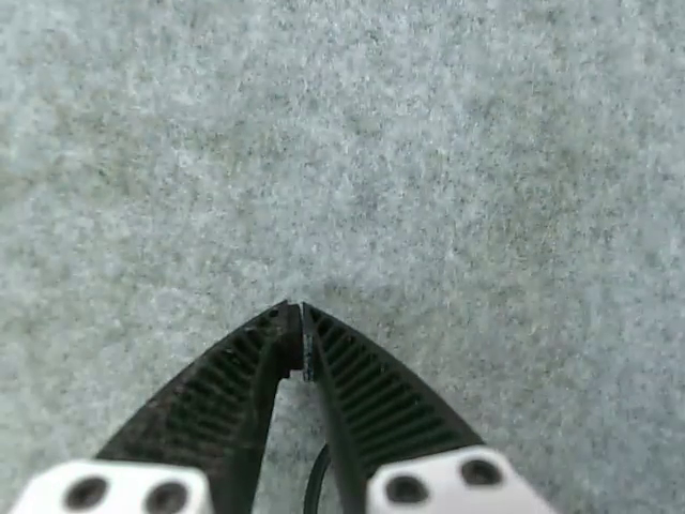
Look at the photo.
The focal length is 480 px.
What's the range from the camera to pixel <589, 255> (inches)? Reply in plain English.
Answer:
In this image, the depth of pixel <589, 255> is roughly 6.1 inches.
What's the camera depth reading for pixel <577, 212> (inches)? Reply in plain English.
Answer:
Pixel <577, 212> appears at a camera distance of 6.2 inches.
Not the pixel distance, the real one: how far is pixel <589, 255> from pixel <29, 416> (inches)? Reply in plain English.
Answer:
Measured point to point, pixel <589, 255> and pixel <29, 416> are 6.9 inches apart.
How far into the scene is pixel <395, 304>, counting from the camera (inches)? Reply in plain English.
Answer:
The camera's distance to pixel <395, 304> comes out to 5.9 inches.
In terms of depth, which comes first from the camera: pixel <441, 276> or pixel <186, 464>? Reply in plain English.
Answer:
Of pixel <441, 276> and pixel <186, 464>, the camera is closer to pixel <186, 464>.
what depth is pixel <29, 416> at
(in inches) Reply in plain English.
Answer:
The camera's distance to pixel <29, 416> comes out to 5.5 inches.
